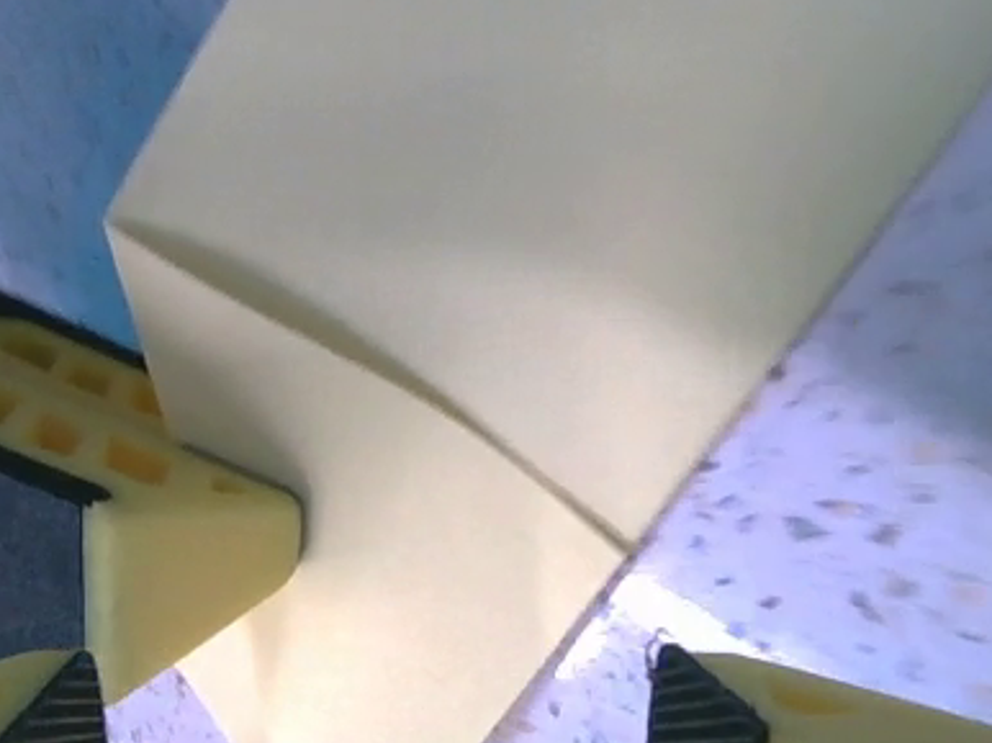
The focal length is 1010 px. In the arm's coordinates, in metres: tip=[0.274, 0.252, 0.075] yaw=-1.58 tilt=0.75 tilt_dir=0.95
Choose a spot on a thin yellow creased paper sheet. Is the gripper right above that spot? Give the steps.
Thin yellow creased paper sheet: at (597, 42)
Spot straight below the gripper: (663, 542)
Gap right in the image: about -0.008 m
Gap up in the image: about 0.072 m
Image right, in the arm's axes = (cos(yaw), sin(yaw)) = (cos(-1.58), sin(-1.58)) = (-0.009, -1.000)
Image up, in the arm's axes = (-sin(yaw), cos(yaw)) = (1.000, -0.009)
Move = gap right * image right + gap up * image up = -0.008 * (-0.009, -1.000) + 0.072 * (1.000, -0.009) = (0.072, 0.007) m
Goal = tip + move = (0.274, 0.252) + (0.072, 0.007) = (0.346, 0.259) m
Length of the move = sqrt(0.072^2 + 0.007^2) = 0.072 m
Lined up (within 0.02 m)? 0.072 >= 0.02, so no
